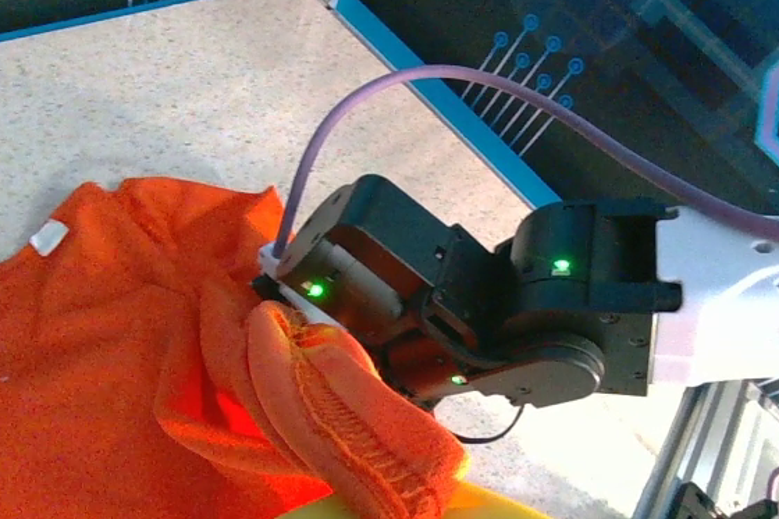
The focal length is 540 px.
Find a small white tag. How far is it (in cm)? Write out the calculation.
Pixel: (47, 238)
Opposite edges: (35, 250), (62, 223)
Size in pixels = sqrt((62 - 35)^2 + (250 - 223)^2) = 38 px
True size: about 2.6 cm
Depth = focal length * true size / size in pixels = 540 * 2.6 / 38 = 36.9 cm
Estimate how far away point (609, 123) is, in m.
0.63
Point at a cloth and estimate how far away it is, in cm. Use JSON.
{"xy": [118, 479], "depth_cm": 33.3}
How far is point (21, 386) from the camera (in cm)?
33.5
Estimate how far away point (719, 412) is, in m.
0.63
